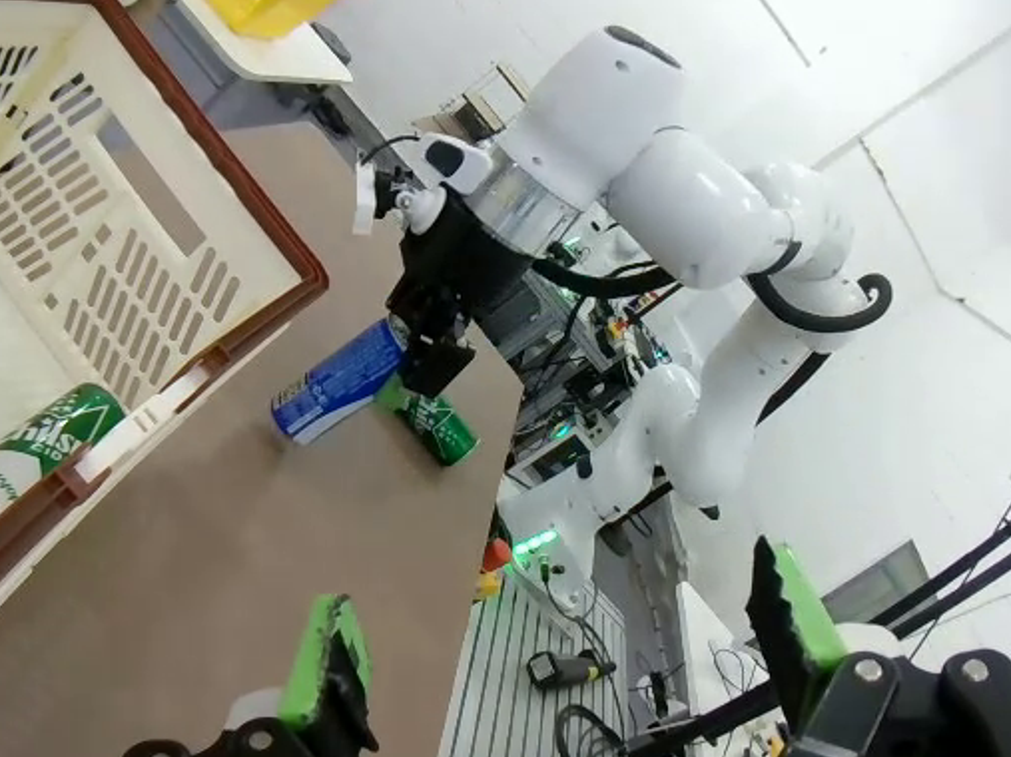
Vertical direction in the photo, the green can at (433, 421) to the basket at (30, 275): up.
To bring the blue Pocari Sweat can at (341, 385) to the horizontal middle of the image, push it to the right.
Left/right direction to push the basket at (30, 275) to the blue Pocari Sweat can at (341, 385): right.
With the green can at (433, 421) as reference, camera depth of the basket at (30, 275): closer.
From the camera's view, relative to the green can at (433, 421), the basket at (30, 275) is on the left.
